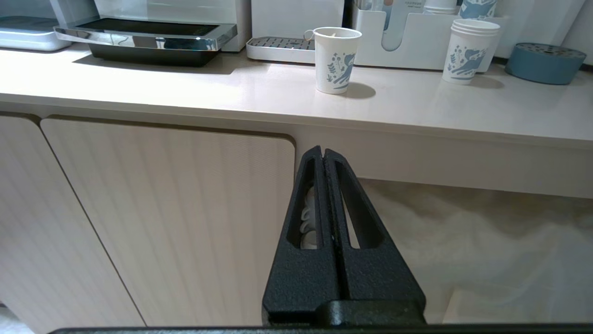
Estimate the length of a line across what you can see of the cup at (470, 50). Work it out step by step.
Real size ≈ 11.1 cm
Edge pixels: (465, 84), (476, 20)
Apparent size = √((476 − 465)² + (84 − 20)²) = 65 px
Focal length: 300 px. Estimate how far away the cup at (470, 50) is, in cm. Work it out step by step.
Distance from the camera = focal length × real size ÷ apparent size = 300 × 11.1 ÷ 65 = 51.2 cm
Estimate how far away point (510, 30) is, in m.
0.63
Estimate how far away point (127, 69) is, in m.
0.55
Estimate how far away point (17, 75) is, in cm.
49.6
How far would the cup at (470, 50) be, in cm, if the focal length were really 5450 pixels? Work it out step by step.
Distance from the camera = focal length × real size ÷ apparent size = 5450 × 11.1 ÷ 65 = 930.7 cm
